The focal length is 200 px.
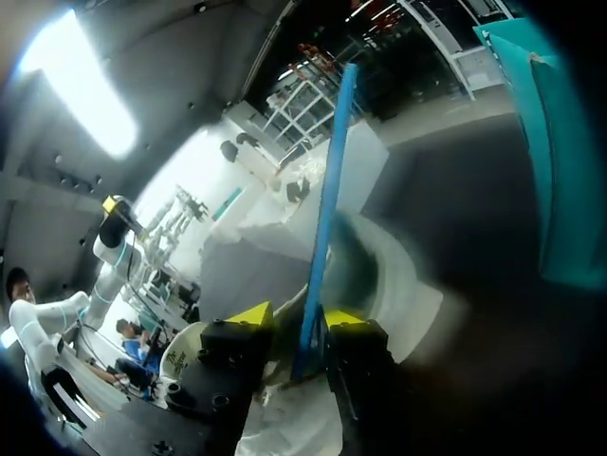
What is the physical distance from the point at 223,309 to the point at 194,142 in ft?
15.07

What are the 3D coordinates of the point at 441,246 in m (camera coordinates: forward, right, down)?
(0.173, 0.154, 0.019)

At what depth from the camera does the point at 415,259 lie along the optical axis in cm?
19.1

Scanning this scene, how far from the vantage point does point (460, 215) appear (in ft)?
0.56

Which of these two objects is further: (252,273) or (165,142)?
(165,142)

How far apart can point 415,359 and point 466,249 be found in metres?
0.12

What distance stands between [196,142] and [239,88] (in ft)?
5.38

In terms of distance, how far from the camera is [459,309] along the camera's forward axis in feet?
0.39

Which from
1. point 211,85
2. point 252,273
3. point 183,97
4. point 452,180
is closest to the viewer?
point 452,180

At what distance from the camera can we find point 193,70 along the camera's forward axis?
8.254 ft

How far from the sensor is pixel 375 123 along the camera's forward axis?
2805mm

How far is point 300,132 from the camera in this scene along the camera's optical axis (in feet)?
13.75

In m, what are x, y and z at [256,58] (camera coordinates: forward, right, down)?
(2.928, -0.834, -3.481)

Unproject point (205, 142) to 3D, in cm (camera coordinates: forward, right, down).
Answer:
(400.5, -214.0, -199.9)

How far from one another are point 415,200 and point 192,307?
12.147 ft

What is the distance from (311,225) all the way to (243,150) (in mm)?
4640

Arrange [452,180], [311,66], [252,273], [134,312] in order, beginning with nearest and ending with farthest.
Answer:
[452,180]
[252,273]
[134,312]
[311,66]

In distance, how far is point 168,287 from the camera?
9.930 feet

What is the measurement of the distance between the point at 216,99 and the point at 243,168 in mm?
2041

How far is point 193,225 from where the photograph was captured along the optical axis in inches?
149.09

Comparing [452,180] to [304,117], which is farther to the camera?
[304,117]

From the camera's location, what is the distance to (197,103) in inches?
143.76
